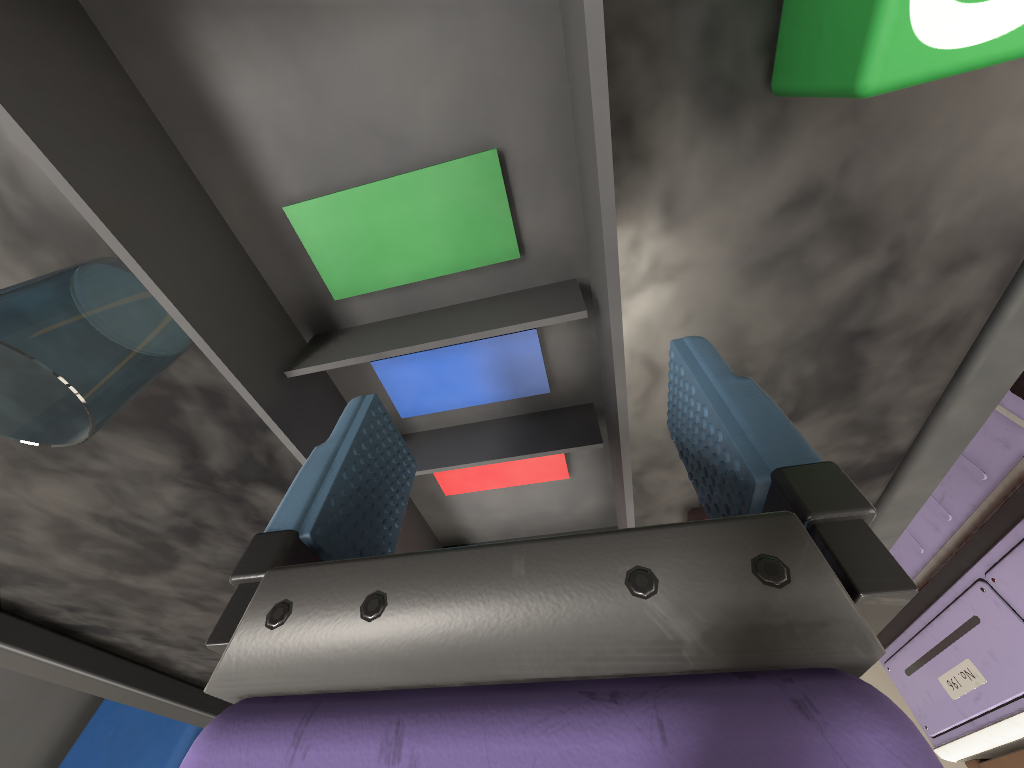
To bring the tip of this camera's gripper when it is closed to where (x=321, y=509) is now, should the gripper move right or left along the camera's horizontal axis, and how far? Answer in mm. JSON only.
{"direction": "left", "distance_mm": 51}

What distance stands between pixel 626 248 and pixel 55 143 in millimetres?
184

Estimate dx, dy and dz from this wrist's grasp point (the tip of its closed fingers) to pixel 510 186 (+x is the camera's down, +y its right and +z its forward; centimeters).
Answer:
(-8.5, -0.6, 1.4)

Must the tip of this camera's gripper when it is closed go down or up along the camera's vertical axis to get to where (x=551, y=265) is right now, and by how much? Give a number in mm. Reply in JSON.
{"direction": "up", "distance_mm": 61}

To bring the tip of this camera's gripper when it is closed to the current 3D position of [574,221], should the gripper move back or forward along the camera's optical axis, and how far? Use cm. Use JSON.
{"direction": "forward", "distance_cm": 2.1}

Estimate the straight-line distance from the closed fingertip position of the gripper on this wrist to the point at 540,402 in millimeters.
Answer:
82

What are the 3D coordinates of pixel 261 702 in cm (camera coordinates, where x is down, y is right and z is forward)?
(4.8, -3.8, 5.6)

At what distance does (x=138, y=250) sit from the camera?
11.8cm

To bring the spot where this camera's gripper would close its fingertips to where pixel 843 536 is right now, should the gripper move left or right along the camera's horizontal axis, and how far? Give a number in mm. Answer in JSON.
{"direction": "right", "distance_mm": 49}

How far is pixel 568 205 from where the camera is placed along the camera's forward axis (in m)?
0.149

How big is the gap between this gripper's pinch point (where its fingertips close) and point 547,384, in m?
0.070

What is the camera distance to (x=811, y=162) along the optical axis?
143 millimetres

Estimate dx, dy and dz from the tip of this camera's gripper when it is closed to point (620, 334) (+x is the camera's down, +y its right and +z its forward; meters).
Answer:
(-0.026, 0.033, 0.001)

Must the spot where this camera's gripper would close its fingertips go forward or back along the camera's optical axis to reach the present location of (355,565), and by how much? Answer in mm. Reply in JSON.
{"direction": "back", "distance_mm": 62}

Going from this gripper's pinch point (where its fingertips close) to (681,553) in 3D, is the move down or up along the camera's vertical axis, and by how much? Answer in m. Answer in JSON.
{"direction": "down", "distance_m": 0.017}

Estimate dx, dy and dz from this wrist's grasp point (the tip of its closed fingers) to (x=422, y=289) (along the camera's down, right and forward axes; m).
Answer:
(-0.052, -0.046, 0.040)

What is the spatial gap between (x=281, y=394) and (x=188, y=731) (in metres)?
2.188

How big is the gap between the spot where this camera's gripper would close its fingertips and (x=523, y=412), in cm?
8.6

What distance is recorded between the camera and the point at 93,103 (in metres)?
0.113
